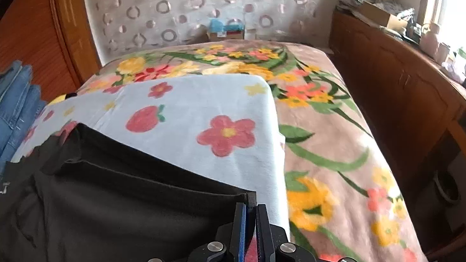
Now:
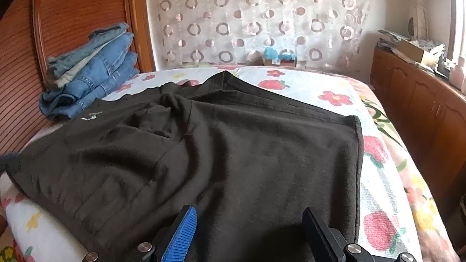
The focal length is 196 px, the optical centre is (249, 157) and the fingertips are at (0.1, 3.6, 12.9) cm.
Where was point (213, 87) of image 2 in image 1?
[71, 150]
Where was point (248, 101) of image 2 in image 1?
[97, 175]
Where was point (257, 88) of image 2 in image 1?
[113, 143]
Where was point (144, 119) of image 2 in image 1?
[22, 216]
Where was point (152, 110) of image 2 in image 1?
[25, 204]
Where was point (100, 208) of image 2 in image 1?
out of view
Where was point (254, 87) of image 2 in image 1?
[111, 142]
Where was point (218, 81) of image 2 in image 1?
[75, 139]
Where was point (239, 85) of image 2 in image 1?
[98, 140]
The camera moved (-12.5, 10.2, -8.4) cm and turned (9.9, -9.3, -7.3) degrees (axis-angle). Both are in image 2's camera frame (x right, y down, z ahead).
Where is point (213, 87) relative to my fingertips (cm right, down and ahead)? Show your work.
In image 1: (71, 150)
Lens distortion: too large to triangulate
Estimated depth ~ 27.0 cm
Right of the camera ~ -5.2 cm
Down from the camera ~ -10.3 cm
Offset = (right, down, depth) - fingertips = (-5.2, -10.3, 27.0) - (0.1, 3.6, 12.9) = (-5.3, -13.9, 14.1) cm
Between the fingers? no
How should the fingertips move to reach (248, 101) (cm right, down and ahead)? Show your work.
In image 1: (97, 175)
Lens distortion: too large to triangulate
Estimated depth ~ 24.9 cm
Right of the camera ~ 0.0 cm
Down from the camera ~ -7.4 cm
Offset = (right, down, depth) - fingertips = (0.0, -7.4, 24.9) - (0.1, 3.6, 12.9) = (-0.1, -11.0, 12.0) cm
Between the fingers? no
